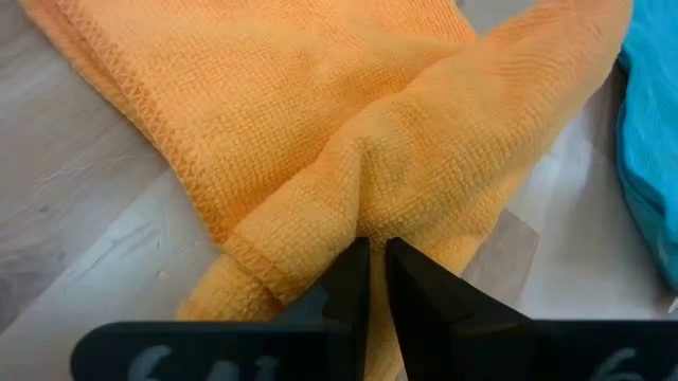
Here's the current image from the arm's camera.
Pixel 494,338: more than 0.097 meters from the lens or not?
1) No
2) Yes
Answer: 1) No
